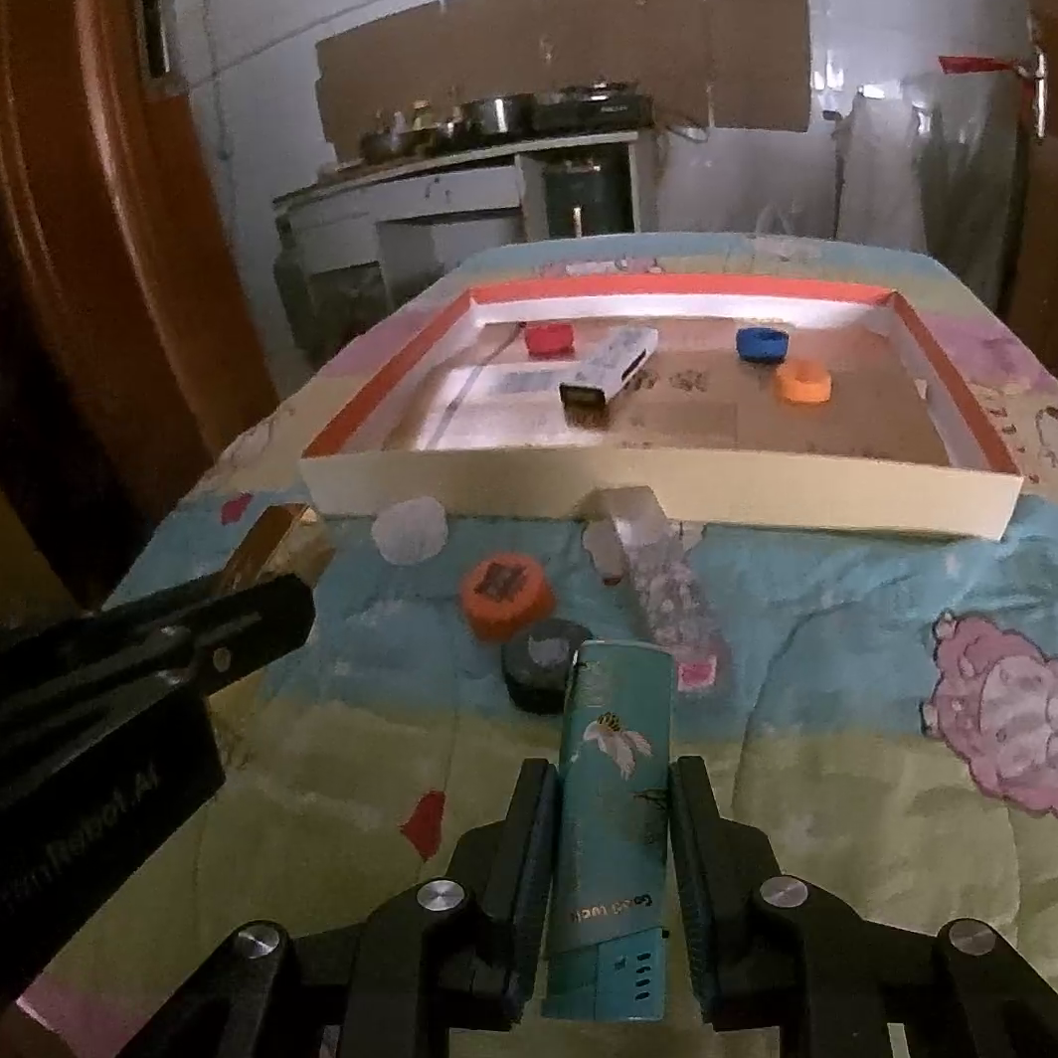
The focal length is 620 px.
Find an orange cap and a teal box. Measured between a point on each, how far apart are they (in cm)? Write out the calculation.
Orange cap: pixel (504, 594), depth ≈ 19.8 cm
Teal box: pixel (609, 953), depth ≈ 9.7 cm
Gap in the image plane ≈ 7.6 cm
Depth gap = 19.8 - 9.7 = 10.1 cm
Total distance = √(gap in the image plane² + depth gap²) = √(7.6² + 10.1²) = 12.6 cm
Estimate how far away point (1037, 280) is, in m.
0.76
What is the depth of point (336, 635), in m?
0.21
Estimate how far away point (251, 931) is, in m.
0.06
